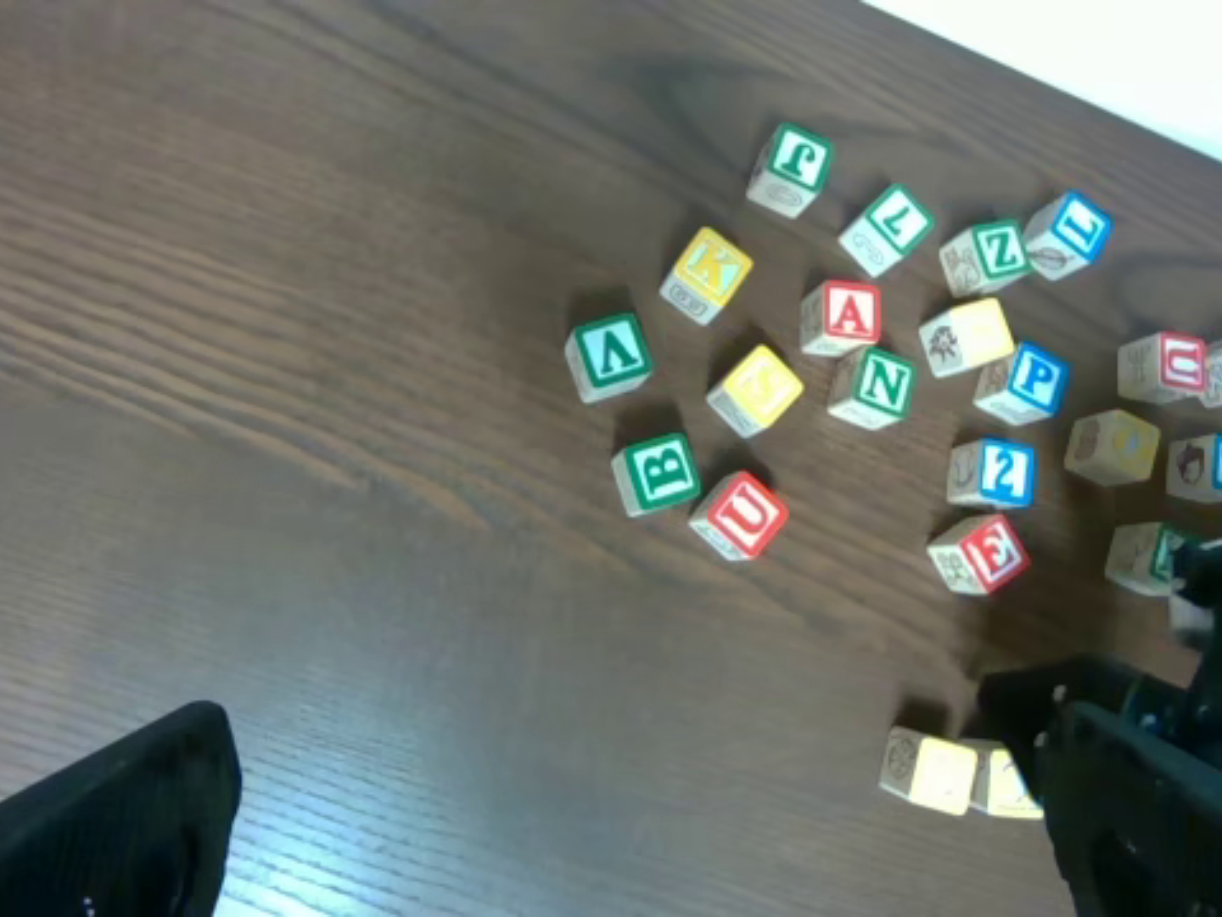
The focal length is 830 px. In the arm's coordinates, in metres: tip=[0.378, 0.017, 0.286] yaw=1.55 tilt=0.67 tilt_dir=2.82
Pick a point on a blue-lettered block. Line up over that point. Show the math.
Blue-lettered block: at (1019, 383)
Where the gripper would land: (482, 643)
Gap right in the image: about 0.262 m
Gap up in the image: about 0.131 m
Image right, in the arm's axes = (cos(yaw), sin(yaw)) = (cos(1.55), sin(1.55)) = (0.021, 1.000)
Image up, in the arm's axes = (-sin(yaw), cos(yaw)) = (-1.000, 0.021)
Move = gap right * image right + gap up * image up = 0.262 * (0.021, 1.000) + 0.131 * (-1.000, 0.021) = (-0.125, 0.265) m
Target = tip + move = (0.378, 0.017) + (-0.125, 0.265) = (0.253, 0.282) m
Length of the move = sqrt((-0.125)^2 + 0.265^2) = 0.293 m
Already lined up (within 0.02 m)? 0.293 >= 0.02, so no
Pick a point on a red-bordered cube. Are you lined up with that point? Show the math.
Red-bordered cube: at (742, 513)
Where the gripper would land: (482, 643)
Gap right in the image: about 0.113 m
Gap up in the image: about 0.060 m
Image right, in the arm's axes = (cos(yaw), sin(yaw)) = (cos(1.55), sin(1.55)) = (0.021, 1.000)
Image up, in the arm's axes = (-sin(yaw), cos(yaw)) = (-1.000, 0.021)
Move = gap right * image right + gap up * image up = 0.113 * (0.021, 1.000) + 0.060 * (-1.000, 0.021) = (-0.058, 0.114) m
Target = tip + move = (0.378, 0.017) + (-0.058, 0.114) = (0.320, 0.131) m
Length of the move = sqrt((-0.058)^2 + 0.114^2) = 0.128 m
Lined up (within 0.02 m)? 0.128 >= 0.02, so no
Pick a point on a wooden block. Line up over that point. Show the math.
Wooden block: at (714, 266)
Where the gripper would land: (482, 643)
Gap right in the image: about 0.099 m
Gap up in the image: about 0.178 m
Image right, in the arm's axes = (cos(yaw), sin(yaw)) = (cos(1.55), sin(1.55)) = (0.021, 1.000)
Image up, in the arm's axes = (-sin(yaw), cos(yaw)) = (-1.000, 0.021)
Move = gap right * image right + gap up * image up = 0.099 * (0.021, 1.000) + 0.178 * (-1.000, 0.021) = (-0.176, 0.103) m
Target = tip + move = (0.378, 0.017) + (-0.176, 0.103) = (0.202, 0.120) m
Length of the move = sqrt((-0.176)^2 + 0.103^2) = 0.204 m
Already lined up (within 0.02 m)? 0.204 >= 0.02, so no
